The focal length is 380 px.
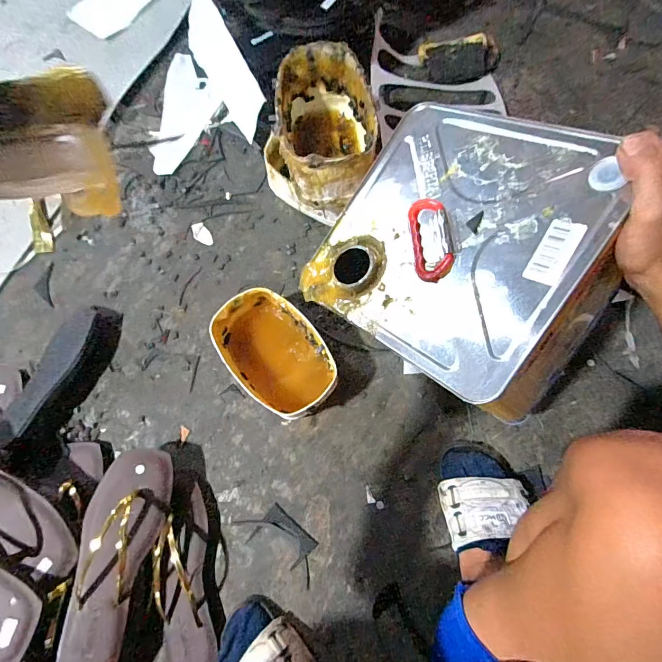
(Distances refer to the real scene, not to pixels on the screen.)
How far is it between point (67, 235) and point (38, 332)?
0.585ft

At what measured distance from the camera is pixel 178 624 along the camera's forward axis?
51.2cm

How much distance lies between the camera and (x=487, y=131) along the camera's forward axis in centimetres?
35.8

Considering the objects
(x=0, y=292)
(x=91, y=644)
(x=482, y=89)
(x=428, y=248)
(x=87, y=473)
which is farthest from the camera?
(x=482, y=89)

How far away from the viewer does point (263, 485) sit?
577mm

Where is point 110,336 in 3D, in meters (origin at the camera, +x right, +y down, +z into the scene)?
(-0.363, 0.008, 0.630)

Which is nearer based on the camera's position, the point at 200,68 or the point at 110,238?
the point at 110,238

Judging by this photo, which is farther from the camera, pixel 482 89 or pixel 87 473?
pixel 482 89

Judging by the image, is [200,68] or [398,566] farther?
[200,68]

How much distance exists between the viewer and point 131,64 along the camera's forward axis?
0.752m

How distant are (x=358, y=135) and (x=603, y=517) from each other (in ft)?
1.889

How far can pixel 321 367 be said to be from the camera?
58.4cm

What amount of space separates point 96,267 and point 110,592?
0.492 metres

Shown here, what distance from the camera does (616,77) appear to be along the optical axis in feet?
2.450

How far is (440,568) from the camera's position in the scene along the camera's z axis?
536 millimetres

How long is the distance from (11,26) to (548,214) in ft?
3.571

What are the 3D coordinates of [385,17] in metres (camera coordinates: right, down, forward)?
(0.098, -0.566, 0.691)

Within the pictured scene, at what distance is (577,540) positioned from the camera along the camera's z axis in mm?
206

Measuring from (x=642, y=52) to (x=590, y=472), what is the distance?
93.0 cm

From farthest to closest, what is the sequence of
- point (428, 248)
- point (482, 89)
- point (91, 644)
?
point (482, 89)
point (91, 644)
point (428, 248)

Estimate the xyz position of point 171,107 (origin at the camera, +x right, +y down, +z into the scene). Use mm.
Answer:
(-302, -425, 726)

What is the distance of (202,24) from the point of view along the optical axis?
2.348 feet

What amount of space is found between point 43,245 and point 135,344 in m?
0.258
